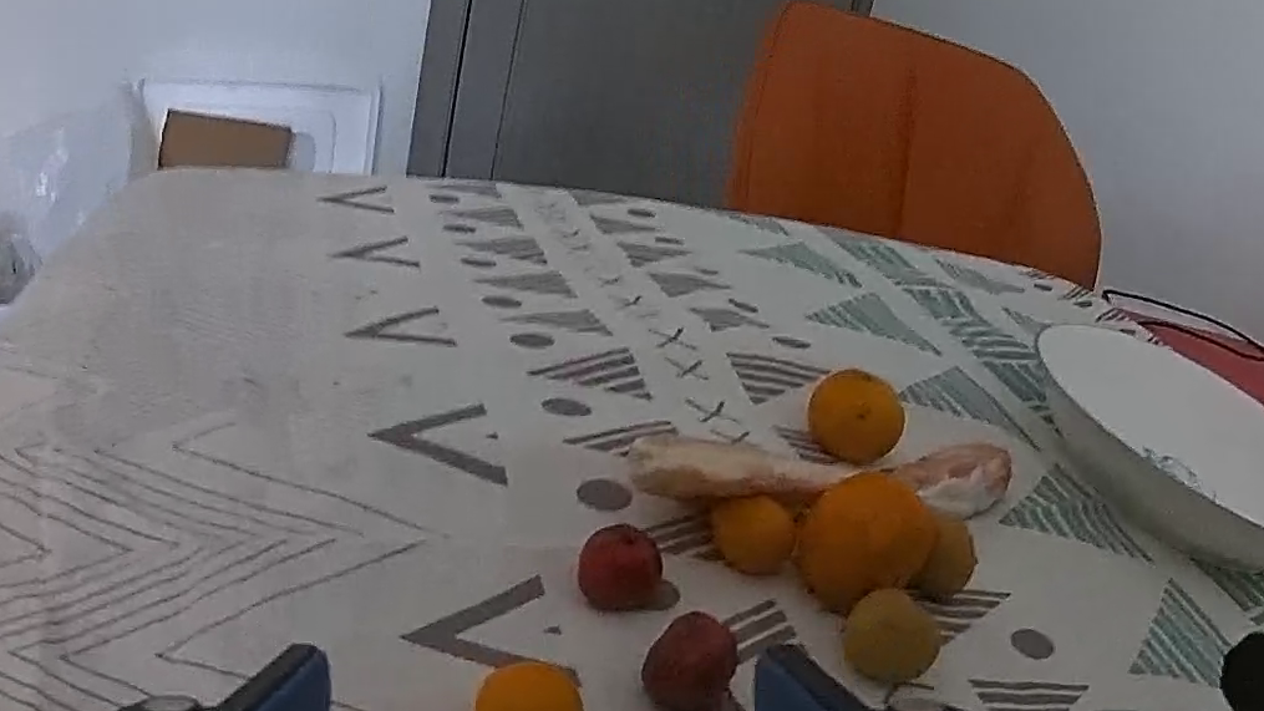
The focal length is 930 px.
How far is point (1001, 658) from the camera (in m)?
0.264
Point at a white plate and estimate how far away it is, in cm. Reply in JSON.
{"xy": [1181, 445], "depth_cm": 42.2}
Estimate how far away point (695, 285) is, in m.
0.469
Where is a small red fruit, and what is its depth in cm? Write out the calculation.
Location: (620, 568)
Endpoints: (619, 524), (619, 609)
Span in the image = 609 − 524 = 85 px
True span ≈ 2.3 cm
Depth = focal length × true span ÷ span in the image = 930 × 2.3 ÷ 85 = 25.2 cm
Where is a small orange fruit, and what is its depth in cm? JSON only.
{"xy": [856, 416], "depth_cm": 33.9}
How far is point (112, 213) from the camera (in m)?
0.443
